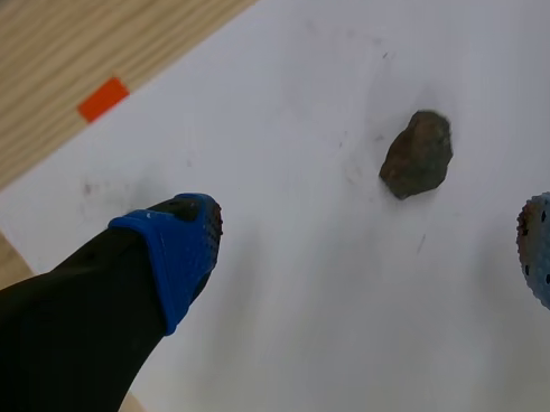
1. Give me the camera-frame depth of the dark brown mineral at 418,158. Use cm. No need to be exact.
13 centimetres.
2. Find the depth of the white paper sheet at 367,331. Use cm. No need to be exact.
17 centimetres.
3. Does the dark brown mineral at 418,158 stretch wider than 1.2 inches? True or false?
False.
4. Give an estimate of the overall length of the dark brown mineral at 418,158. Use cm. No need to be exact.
3 centimetres.
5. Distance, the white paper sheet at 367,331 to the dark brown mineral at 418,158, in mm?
74 millimetres.
